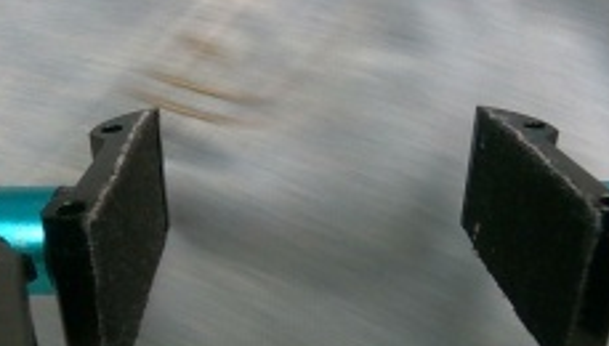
Is distance camera to the spot at pixel <450, 195> smaller than 21 centimetres?
yes
If you measured from the camera, would the spot at pixel <192, 78> or the spot at pixel <6, 216> be closer?
the spot at pixel <6, 216>
Estimate depth: the spot at pixel <527, 198>.
roughly 9 centimetres
Where along the depth axis is the spot at pixel <211, 126>, counting from the camera?
roughly 14 centimetres
